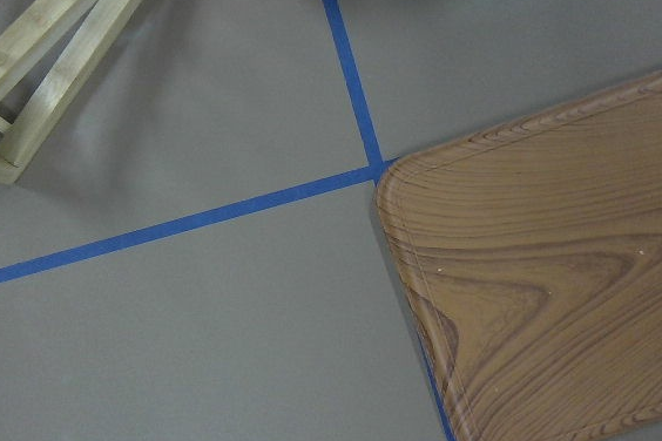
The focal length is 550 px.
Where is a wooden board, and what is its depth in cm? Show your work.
Pixel: (522, 225)
Endpoints: (513, 123), (616, 433)
Size in pixels = √((616 - 513)² + (433 - 123)²) = 327 px
Actual size ≈ 21.0 cm
Depth = focal length × actual size / size in pixels = 550 × 21.0 / 327 = 35.3 cm
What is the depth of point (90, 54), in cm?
37.3
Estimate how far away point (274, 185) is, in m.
0.381
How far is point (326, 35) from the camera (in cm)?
38.2
